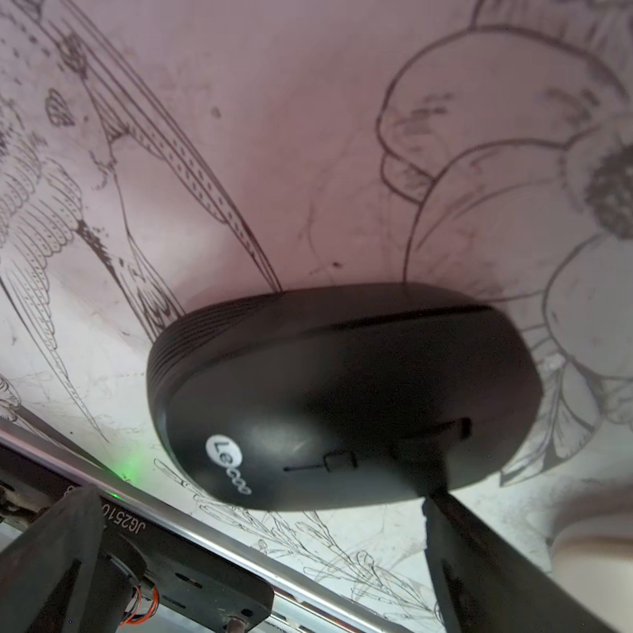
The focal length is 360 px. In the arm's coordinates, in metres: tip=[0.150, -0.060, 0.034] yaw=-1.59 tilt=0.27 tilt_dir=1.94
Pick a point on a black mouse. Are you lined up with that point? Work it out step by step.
Black mouse: pixel (340, 396)
Spot straight below the gripper: (264, 509)
Gap right in the image ~ 0.015 m
Gap up in the image ~ 0.036 m
Image right, in the arm's axes = (cos(yaw), sin(yaw)) = (cos(-1.59), sin(-1.59)) = (-0.019, -1.000)
Image up, in the arm's axes = (-sin(yaw), cos(yaw)) = (1.000, -0.019)
Move = gap right * image right + gap up * image up = 0.015 * (-0.019, -1.000) + 0.036 * (1.000, -0.019) = (0.036, -0.016) m
New position = tip + move = (0.150, -0.060) + (0.036, -0.016) = (0.186, -0.076) m
Distance to move = sqrt(0.036**2 + (-0.016)**2) = 0.039 m
Lined up (within 0.02 m)? 0.039 >= 0.02, so no
